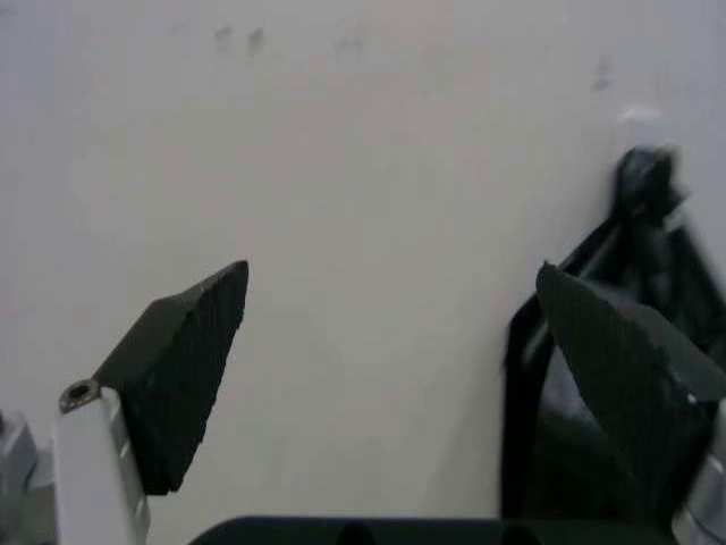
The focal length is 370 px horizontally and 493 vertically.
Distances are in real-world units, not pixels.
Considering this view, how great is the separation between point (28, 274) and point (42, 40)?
16.0 centimetres

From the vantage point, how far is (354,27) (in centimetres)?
36.5

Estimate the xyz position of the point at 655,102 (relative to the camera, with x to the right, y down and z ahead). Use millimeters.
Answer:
(337, -148, 421)

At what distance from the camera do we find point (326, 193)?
1.251ft

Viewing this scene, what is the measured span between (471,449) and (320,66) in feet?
1.19

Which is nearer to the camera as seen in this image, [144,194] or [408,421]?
[144,194]

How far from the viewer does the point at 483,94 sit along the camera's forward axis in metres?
0.39

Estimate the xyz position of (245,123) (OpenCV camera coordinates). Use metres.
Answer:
(-0.113, -0.111, 0.361)

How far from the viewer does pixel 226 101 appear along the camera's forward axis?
0.36m

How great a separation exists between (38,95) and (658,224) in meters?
0.61

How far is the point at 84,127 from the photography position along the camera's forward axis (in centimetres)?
34.0

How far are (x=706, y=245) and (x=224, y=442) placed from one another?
0.60 m

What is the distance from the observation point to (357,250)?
0.39 metres

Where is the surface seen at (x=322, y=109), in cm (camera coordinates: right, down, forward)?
(-3.9, -12.4, 37.1)

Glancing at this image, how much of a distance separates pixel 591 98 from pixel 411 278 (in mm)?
253

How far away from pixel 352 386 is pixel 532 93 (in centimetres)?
31.1

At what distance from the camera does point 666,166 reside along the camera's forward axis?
0.39m

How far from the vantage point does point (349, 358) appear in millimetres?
406

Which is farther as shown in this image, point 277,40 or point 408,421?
point 408,421

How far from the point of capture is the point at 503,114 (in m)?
0.40
